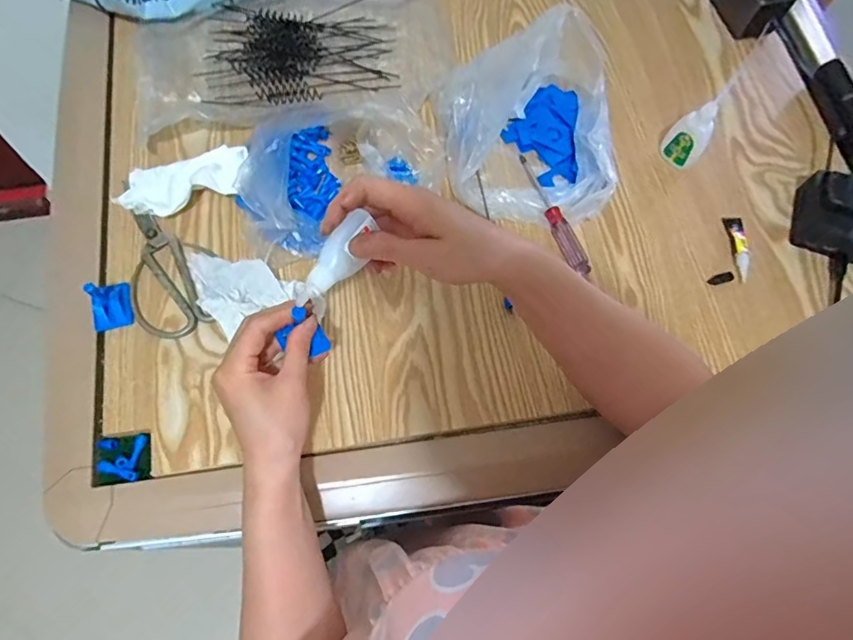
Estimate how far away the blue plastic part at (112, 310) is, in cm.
47.3
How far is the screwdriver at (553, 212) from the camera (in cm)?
53.8
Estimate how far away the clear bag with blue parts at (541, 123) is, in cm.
53.2
